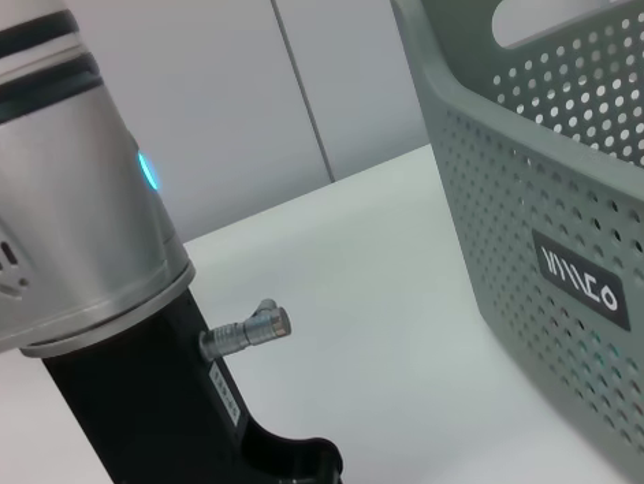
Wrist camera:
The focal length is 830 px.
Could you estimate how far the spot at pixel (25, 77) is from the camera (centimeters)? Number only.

20.3

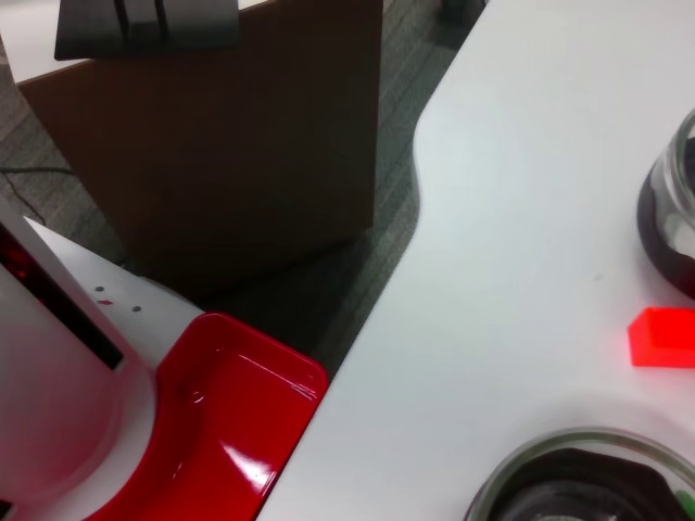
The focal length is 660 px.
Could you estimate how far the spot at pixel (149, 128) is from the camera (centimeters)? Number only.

69.8

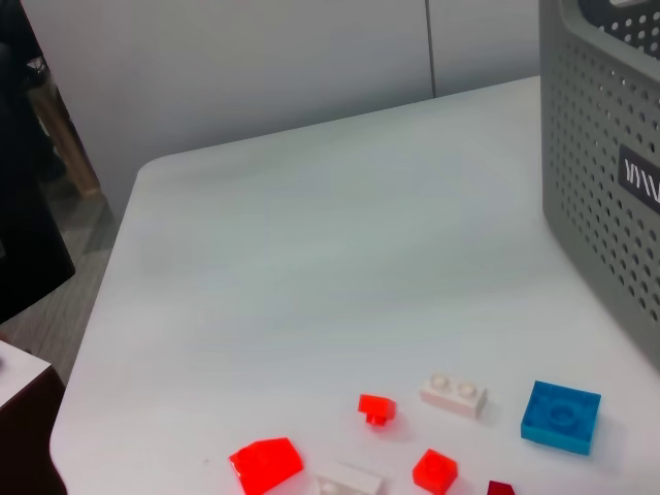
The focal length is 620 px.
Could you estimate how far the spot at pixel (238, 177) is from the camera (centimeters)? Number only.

59.8

